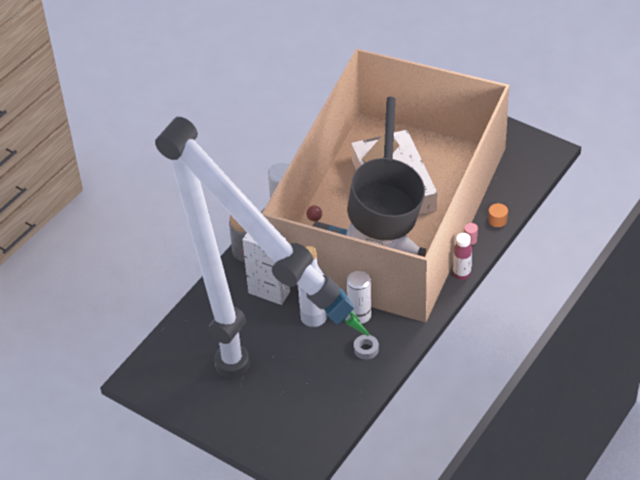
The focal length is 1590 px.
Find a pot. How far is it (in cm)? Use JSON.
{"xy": [385, 191], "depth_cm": 373.8}
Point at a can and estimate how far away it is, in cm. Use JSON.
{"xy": [360, 294], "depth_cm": 360.2}
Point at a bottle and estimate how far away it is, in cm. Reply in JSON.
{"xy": [462, 257], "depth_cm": 370.1}
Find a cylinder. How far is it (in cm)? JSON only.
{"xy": [498, 215], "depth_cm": 384.5}
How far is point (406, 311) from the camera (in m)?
3.679
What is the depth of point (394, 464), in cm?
452.4
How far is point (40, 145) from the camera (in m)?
4.967
